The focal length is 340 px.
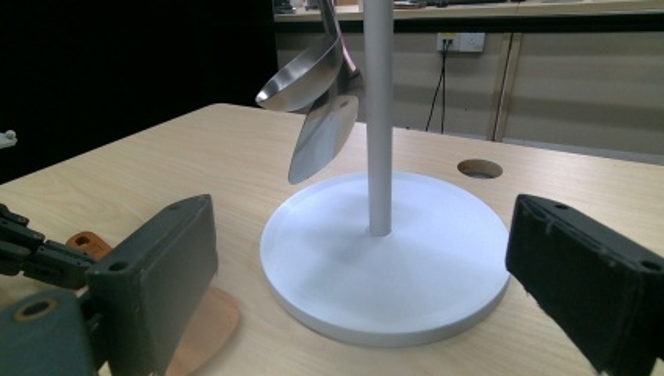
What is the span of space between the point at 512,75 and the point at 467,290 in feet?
4.257

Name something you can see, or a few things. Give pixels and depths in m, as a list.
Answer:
- pole (378, 118): 0.235 m
- ladle bowl (303, 77): 0.193 m
- flat blade (326, 137): 0.274 m

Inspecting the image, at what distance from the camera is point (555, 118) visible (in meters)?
1.285

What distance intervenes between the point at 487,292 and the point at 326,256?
0.119 metres

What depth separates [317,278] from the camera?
0.251 metres

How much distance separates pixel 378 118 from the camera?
235 mm

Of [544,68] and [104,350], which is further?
[544,68]

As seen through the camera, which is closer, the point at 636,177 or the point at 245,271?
the point at 245,271

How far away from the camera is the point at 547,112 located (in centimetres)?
128.7

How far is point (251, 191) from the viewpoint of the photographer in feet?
1.269

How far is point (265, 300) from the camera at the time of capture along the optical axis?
0.250 m

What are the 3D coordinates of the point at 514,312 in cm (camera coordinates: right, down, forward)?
(12.1, 8.3, 22.4)

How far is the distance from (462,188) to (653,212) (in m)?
0.161

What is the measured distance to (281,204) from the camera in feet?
1.182

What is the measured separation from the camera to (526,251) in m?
0.089

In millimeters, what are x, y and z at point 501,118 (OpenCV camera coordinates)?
(686, -276, 1363)

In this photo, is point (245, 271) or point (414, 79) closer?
point (245, 271)

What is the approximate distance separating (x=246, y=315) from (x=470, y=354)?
148mm
